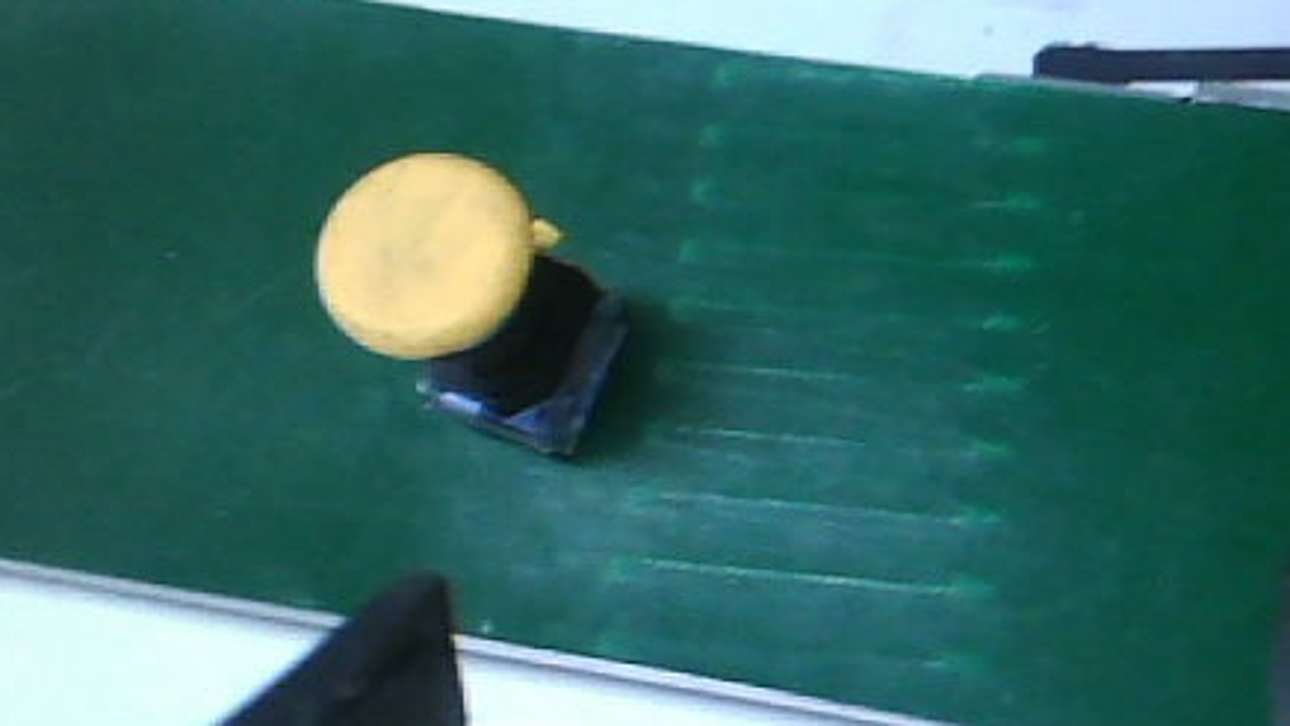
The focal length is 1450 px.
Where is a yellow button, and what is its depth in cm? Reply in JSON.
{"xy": [429, 243], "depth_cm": 24.2}
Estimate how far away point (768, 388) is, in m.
0.318
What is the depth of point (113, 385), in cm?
32.9
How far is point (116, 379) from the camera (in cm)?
32.9
